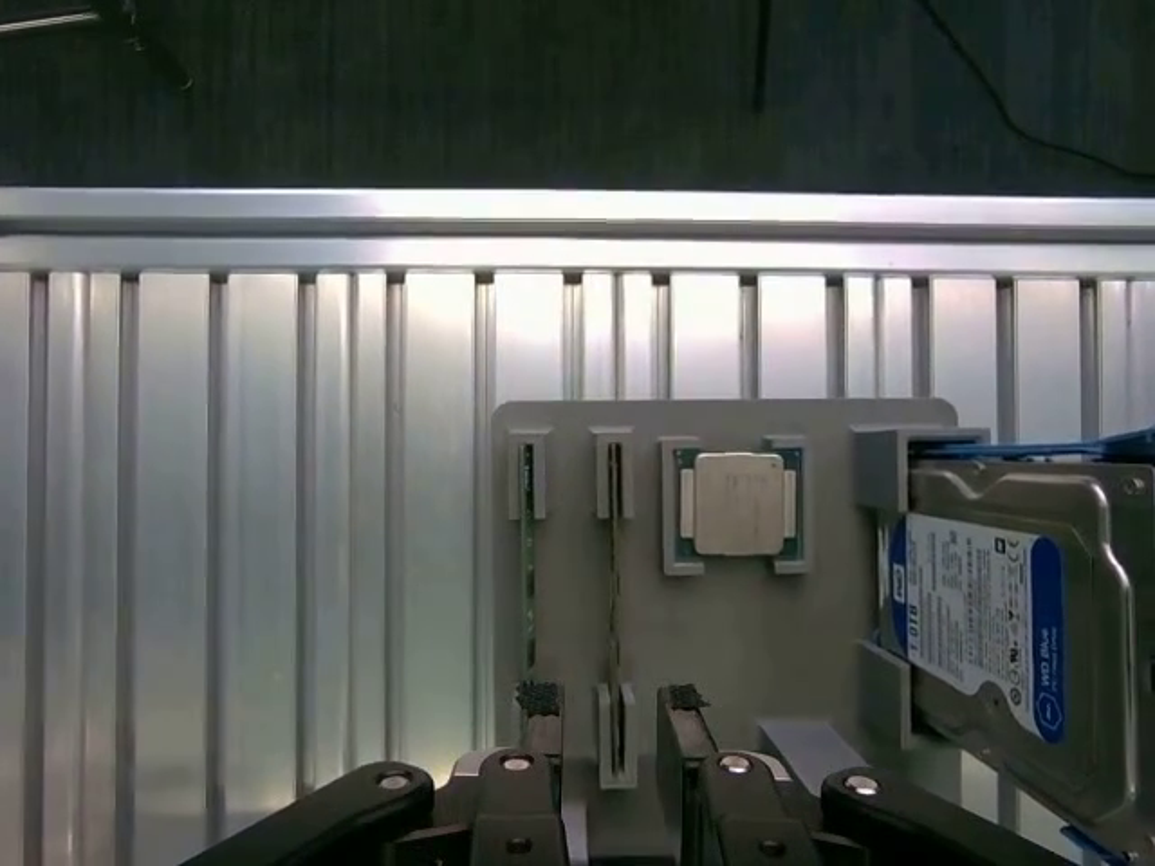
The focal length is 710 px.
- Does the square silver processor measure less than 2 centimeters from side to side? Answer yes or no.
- No.
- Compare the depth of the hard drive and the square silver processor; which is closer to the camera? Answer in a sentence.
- In the comparison between the hard drive and the square silver processor, the closer to the camera is the hard drive.
